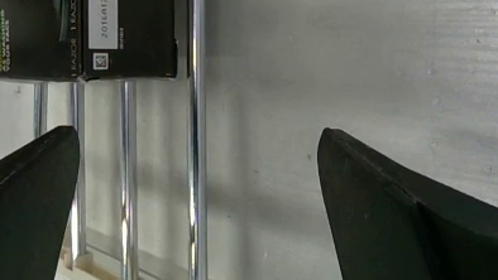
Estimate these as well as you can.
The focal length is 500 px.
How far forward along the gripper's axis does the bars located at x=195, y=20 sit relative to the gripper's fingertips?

The bars located at x=195, y=20: 93 millimeters.

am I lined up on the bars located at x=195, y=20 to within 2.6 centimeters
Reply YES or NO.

NO.

